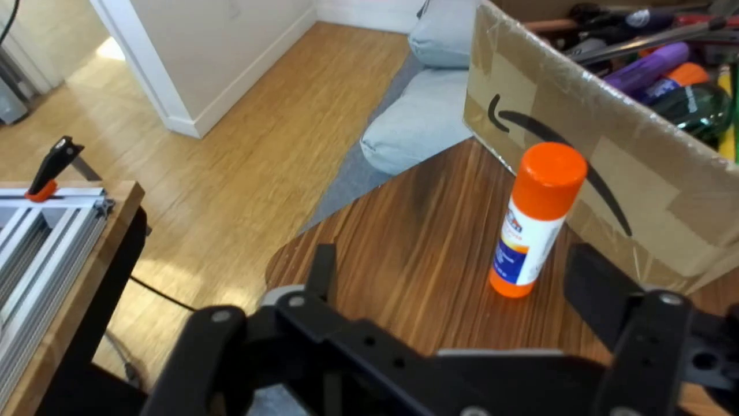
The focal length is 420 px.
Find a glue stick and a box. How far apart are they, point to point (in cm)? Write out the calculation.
Glue stick: at (529, 231), depth ≈ 20.0 cm
Box: at (652, 179), depth ≈ 20.7 cm
Gap in the image plane ≈ 6.8 cm
Depth gap = 20.7 - 20.0 = 0.7 cm
Distance = √(gap in the image plane² + depth gap²) = √(6.8² + 0.7²) = 6.8 cm
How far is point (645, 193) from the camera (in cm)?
21.4
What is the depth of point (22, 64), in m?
2.203
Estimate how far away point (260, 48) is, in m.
2.247
